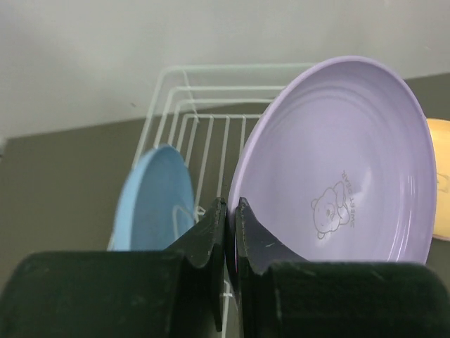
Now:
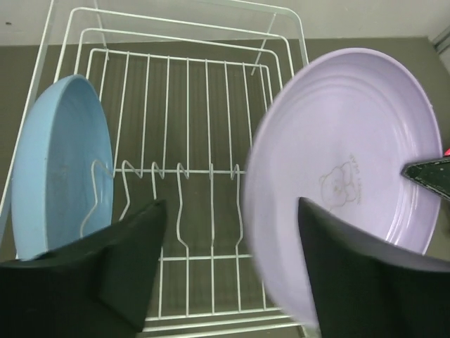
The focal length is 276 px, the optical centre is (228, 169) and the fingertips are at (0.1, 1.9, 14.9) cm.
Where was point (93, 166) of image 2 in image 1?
[175, 211]
